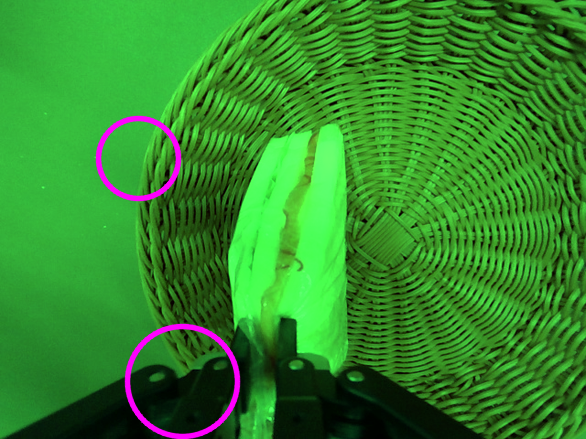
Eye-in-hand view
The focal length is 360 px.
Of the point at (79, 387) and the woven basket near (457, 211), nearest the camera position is the woven basket near (457, 211).
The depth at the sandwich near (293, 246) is 0.157 meters.
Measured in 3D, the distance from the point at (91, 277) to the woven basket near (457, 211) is 0.267 meters.
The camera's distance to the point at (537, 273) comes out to 0.225 meters.
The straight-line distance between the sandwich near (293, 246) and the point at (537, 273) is 0.171 meters.
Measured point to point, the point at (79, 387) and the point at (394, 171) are 0.301 meters apart.
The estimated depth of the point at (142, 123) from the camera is 0.245 meters.
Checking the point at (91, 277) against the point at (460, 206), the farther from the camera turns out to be the point at (91, 277).
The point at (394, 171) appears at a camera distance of 0.221 meters.
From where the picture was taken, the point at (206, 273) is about 0.237 meters away.
